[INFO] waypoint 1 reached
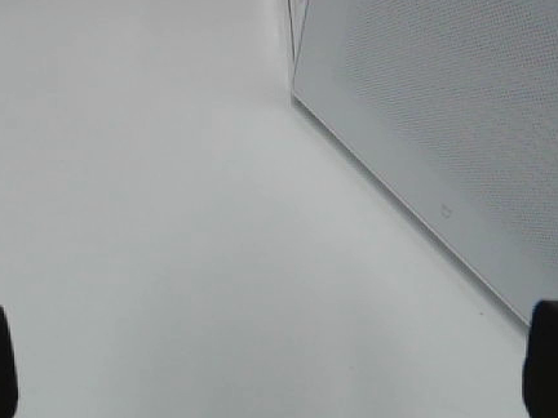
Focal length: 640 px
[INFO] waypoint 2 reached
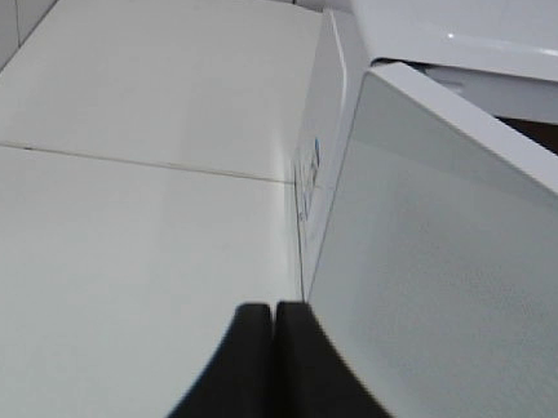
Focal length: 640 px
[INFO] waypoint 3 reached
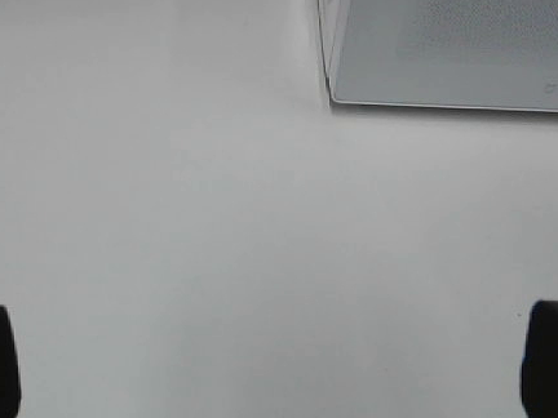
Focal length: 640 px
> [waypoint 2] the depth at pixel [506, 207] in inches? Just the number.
12.5
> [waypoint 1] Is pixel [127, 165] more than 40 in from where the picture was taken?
no
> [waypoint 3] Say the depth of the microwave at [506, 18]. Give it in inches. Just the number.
18.3
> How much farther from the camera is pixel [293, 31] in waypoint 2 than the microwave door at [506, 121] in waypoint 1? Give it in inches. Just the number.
25.4
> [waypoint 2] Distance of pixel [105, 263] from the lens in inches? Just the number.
21.5
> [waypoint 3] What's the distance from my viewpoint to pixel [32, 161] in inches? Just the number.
18.8
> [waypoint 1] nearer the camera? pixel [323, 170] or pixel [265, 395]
pixel [265, 395]
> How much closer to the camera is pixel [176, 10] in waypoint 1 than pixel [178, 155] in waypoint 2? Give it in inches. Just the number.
4.4
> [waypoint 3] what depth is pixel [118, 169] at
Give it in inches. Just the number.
18.8
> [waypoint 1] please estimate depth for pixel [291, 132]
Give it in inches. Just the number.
19.2
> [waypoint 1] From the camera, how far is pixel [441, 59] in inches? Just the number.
14.6
